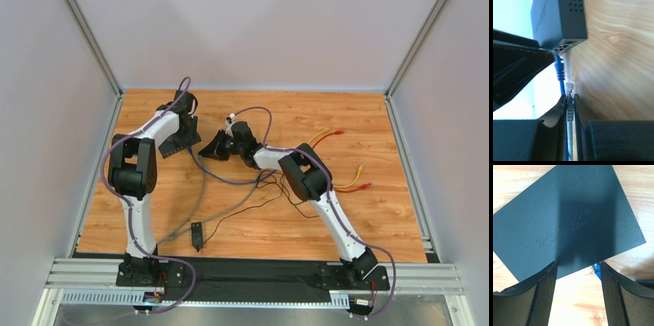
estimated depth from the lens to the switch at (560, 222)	0.13 m.
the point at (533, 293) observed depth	0.07 m.
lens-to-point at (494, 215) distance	0.14 m.
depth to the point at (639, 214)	0.14 m.
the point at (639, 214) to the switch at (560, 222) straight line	0.08 m.
